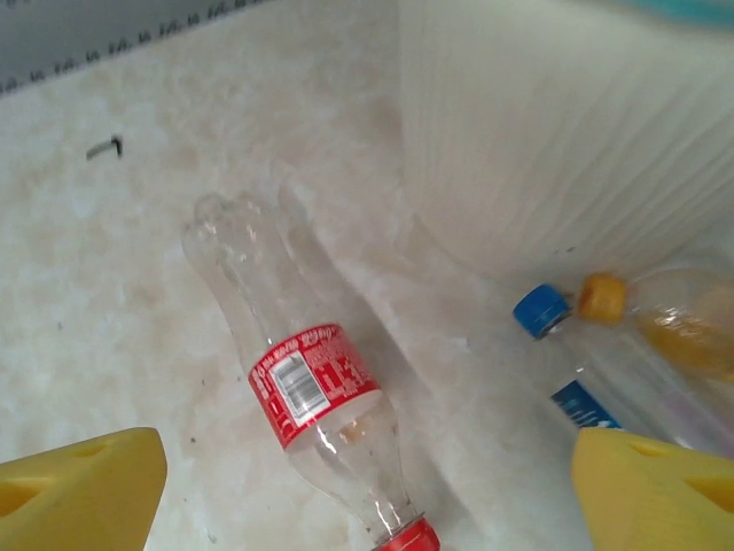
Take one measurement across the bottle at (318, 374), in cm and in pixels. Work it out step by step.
Physical span ~ 5.7 cm
Edge pixels: (262, 404), (357, 354)
Apparent span = sqrt((357 - 262)**2 + (404 - 354)**2) = 107 px
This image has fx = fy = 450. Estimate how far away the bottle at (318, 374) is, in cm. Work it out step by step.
Distance from the camera = focal length * physical span / apparent span = 450 * 5.7 / 107 = 24.0 cm
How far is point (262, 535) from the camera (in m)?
0.251
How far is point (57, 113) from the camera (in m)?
0.404
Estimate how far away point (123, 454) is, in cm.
7.9
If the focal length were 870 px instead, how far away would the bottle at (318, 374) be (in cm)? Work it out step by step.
Distance from the camera = focal length * physical span / apparent span = 870 * 5.7 / 107 = 46.3 cm
